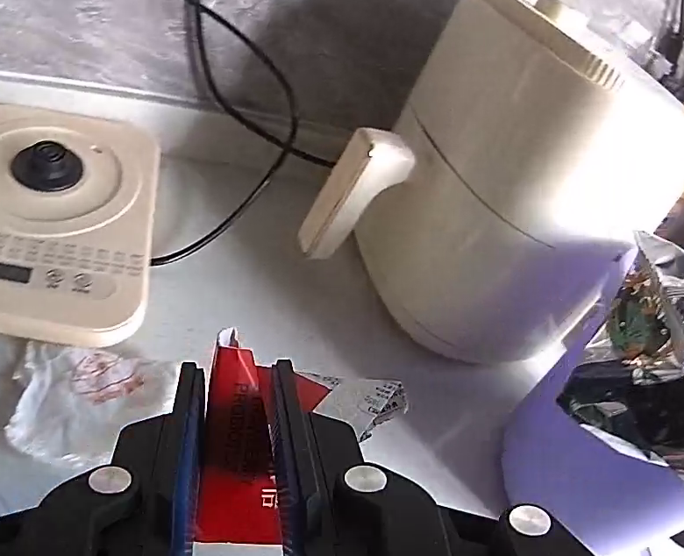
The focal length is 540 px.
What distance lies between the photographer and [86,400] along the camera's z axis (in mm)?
270

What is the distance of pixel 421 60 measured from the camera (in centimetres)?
48.7

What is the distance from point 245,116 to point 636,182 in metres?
0.339

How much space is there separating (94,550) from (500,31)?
35.3cm

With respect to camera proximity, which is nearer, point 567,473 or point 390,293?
point 567,473

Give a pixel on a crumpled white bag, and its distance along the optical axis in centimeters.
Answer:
[82,399], 27.0 centimeters

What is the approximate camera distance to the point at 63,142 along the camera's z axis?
38.0 centimetres

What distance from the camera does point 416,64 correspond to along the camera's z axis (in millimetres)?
489

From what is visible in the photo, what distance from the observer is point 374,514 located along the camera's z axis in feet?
0.245

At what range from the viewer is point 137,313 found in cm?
30.6

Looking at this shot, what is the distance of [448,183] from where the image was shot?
1.194 feet

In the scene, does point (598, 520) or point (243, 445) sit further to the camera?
point (598, 520)

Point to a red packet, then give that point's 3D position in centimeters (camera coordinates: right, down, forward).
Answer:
[238,428], at (-2.1, 3.2, 11.1)

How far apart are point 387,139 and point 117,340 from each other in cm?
21.9

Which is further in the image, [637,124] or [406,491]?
[637,124]

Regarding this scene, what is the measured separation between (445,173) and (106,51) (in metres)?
0.293

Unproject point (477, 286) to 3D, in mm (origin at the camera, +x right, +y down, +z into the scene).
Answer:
(96, 7, 374)

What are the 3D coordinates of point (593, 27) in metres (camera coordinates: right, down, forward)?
(0.290, -0.261, 0.502)

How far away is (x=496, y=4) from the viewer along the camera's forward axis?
0.325 meters
